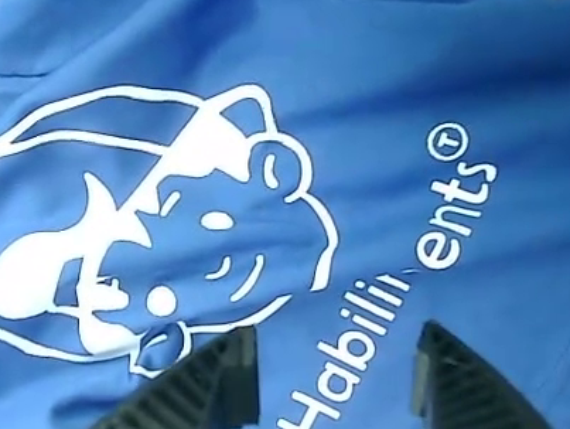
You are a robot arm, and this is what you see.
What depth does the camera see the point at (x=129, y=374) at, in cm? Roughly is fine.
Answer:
23
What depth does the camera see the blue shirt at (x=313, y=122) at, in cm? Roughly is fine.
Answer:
21
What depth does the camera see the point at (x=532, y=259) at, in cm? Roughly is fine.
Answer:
21
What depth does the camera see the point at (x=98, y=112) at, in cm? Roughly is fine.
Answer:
22
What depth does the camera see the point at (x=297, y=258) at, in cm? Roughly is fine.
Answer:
22
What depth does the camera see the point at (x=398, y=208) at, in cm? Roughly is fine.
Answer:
21
